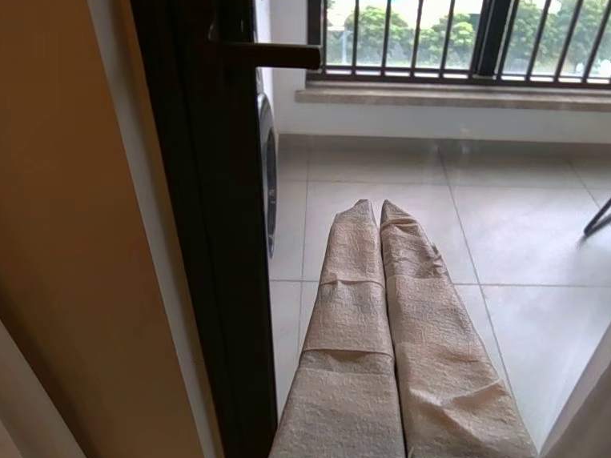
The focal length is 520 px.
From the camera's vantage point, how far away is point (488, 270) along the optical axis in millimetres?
1662

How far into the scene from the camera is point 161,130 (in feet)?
1.85

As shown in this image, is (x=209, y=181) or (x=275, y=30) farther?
(x=275, y=30)

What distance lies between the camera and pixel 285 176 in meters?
1.99

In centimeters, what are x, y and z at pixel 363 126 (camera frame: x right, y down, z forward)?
(23.4, -40.6, 210.2)

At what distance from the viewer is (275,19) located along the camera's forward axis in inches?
73.86

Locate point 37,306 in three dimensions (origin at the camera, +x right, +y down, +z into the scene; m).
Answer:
(-0.309, 0.090, 0.610)

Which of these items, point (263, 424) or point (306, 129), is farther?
point (306, 129)

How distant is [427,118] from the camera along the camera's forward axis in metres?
2.08

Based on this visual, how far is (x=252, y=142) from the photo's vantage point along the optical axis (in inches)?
23.03

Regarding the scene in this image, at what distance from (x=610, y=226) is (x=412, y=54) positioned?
0.99m

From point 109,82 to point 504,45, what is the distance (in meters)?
1.94

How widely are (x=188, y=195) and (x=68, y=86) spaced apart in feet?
0.64

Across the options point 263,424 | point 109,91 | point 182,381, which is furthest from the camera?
point 263,424

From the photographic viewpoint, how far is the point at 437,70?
6.908 ft

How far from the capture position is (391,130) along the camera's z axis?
2.11 m

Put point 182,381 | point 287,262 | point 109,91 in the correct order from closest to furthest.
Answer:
point 109,91 < point 182,381 < point 287,262

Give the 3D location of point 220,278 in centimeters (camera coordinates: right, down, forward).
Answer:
(-11.4, 6.9, 71.0)

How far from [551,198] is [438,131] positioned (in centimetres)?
51.2

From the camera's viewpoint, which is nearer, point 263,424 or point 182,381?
point 182,381

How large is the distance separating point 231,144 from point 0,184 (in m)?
0.23

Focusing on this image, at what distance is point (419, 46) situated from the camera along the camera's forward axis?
2.06m

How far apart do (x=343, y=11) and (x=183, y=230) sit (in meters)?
1.59
